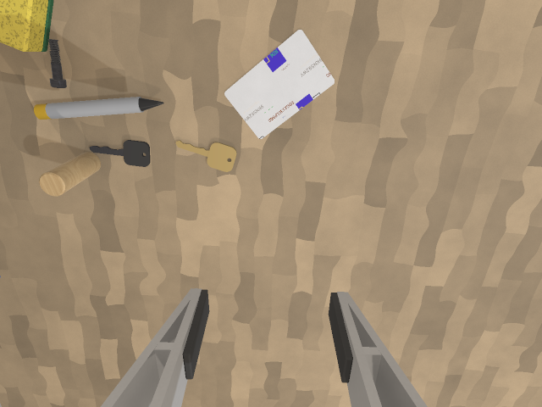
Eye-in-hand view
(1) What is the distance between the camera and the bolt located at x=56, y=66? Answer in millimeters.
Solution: 288
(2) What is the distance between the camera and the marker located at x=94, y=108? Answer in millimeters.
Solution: 298
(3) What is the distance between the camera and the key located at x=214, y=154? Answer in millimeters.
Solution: 324
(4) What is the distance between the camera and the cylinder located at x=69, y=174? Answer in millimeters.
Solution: 284
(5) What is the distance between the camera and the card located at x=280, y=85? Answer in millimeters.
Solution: 299
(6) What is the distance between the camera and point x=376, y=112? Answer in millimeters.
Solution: 308
